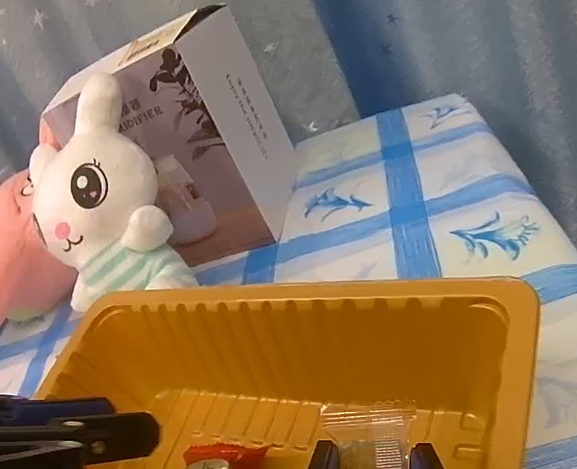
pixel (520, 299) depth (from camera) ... 198 mm
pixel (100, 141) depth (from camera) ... 356 mm
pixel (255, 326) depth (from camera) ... 276 mm
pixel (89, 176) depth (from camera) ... 345 mm
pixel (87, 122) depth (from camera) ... 360 mm
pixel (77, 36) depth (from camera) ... 653 mm
